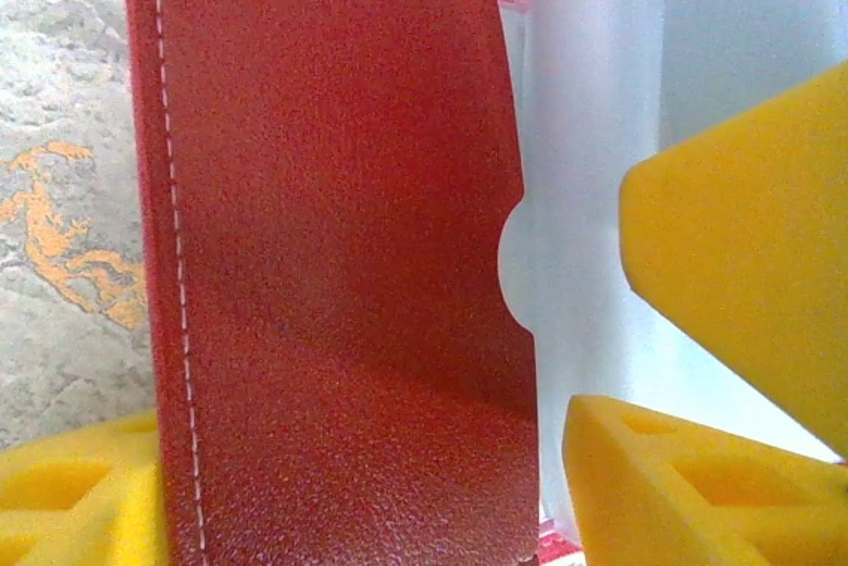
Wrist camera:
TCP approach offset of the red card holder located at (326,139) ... 0.7 cm.
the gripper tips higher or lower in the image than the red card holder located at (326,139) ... Lower.
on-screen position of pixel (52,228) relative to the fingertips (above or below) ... Above.
